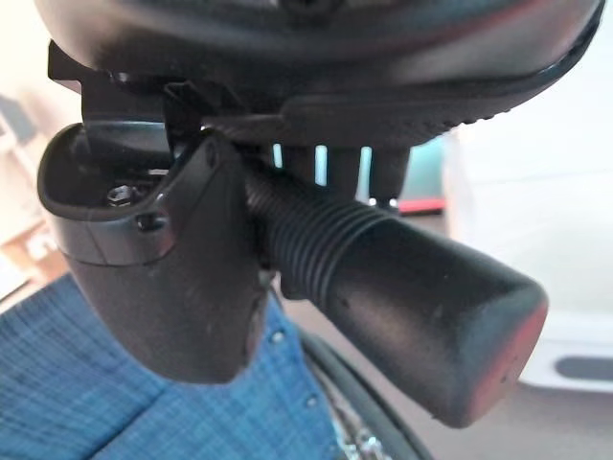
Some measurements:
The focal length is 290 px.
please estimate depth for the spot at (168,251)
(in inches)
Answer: 2.5 inches.
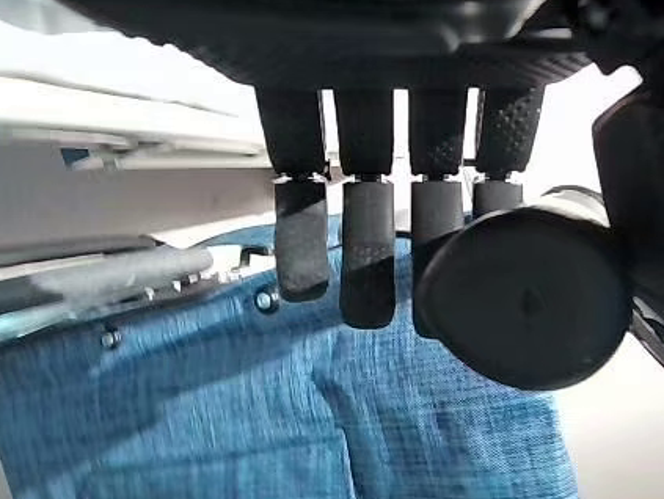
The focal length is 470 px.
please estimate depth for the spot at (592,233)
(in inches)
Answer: 2.9 inches.
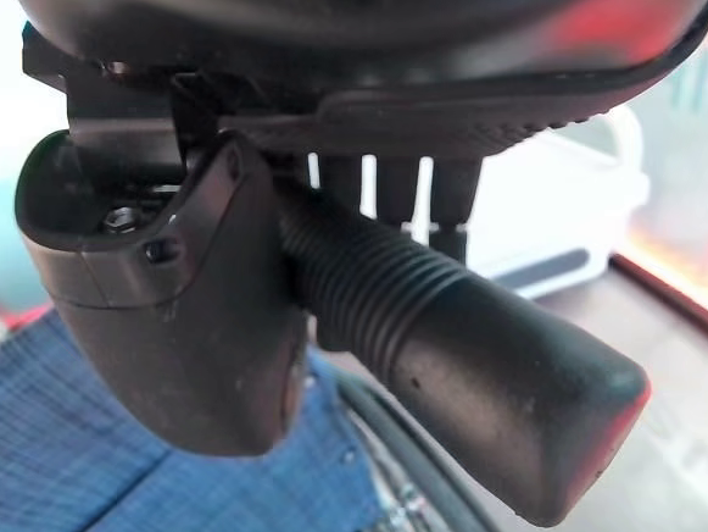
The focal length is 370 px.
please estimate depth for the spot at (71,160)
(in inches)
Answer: 2.6 inches.
